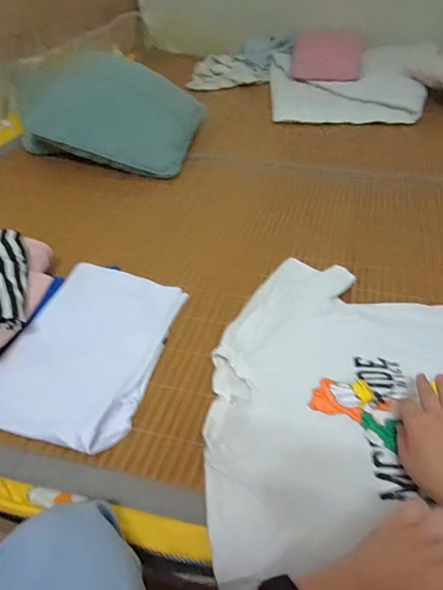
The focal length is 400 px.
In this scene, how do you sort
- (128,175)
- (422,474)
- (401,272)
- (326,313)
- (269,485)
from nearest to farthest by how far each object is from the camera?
(422,474), (269,485), (326,313), (401,272), (128,175)

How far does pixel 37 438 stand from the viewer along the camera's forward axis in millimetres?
470

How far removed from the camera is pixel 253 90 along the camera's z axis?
1.47 m

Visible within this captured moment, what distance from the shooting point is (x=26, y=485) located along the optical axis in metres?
0.44

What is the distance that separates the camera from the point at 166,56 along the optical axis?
1720 mm

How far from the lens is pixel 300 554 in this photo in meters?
0.37

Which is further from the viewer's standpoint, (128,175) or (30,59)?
(30,59)

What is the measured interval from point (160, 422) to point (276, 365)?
0.18 m

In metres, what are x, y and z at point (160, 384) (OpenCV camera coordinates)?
(-0.083, 0.123, 0.539)

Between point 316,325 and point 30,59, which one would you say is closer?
point 316,325

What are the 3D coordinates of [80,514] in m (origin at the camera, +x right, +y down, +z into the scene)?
(-0.127, 0.198, 0.350)

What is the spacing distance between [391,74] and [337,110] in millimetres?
302

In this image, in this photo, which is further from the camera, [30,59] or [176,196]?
[30,59]

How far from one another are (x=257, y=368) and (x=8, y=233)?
1.538 feet

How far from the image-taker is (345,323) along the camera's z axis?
0.61 m

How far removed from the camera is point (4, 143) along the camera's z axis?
3.506ft

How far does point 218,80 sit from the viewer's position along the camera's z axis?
4.821 feet

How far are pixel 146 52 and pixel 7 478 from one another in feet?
5.67

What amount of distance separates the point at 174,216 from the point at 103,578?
0.71 meters

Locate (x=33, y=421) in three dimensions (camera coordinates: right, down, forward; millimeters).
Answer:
(-231, 156, 486)

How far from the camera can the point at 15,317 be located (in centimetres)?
56.0

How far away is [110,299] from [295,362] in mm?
307

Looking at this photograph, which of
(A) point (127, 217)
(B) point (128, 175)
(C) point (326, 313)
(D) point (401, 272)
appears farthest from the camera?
(B) point (128, 175)
